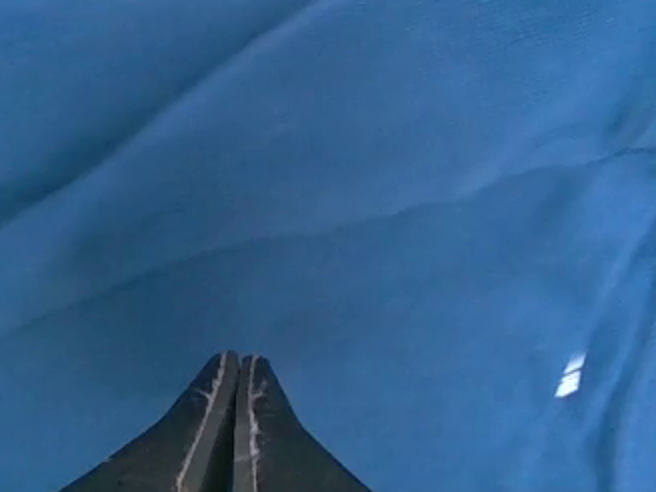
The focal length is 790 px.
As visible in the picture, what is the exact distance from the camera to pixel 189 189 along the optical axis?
0.429ft

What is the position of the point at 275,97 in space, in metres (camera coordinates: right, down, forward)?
(-0.009, -0.024, 0.126)

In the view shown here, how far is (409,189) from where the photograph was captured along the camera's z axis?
0.139 m

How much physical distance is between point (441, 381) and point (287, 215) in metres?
0.062

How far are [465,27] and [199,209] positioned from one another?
0.052 metres

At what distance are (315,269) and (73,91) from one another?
0.181ft

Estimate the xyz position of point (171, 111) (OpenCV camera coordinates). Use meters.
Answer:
(-0.025, -0.022, 0.126)

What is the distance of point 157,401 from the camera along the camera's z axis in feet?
0.517

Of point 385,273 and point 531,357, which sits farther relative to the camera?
point 531,357

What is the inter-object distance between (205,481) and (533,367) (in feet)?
0.366

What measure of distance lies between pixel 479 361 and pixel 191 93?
90 millimetres

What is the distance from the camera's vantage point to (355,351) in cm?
16.6

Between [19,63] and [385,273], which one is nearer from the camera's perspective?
[19,63]

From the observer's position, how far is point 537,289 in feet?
0.559

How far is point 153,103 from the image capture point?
0.129 meters

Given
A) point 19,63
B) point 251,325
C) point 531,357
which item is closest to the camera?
point 19,63

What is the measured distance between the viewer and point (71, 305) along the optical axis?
0.467 ft

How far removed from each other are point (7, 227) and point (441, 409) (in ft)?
0.336

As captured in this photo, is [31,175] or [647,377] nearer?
[31,175]

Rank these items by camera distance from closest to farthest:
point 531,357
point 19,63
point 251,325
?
point 19,63 → point 251,325 → point 531,357

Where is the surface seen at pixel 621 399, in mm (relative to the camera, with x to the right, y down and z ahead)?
(69, 36, 189)

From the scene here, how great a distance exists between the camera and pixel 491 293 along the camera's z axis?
16.9cm

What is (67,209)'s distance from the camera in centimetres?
13.0
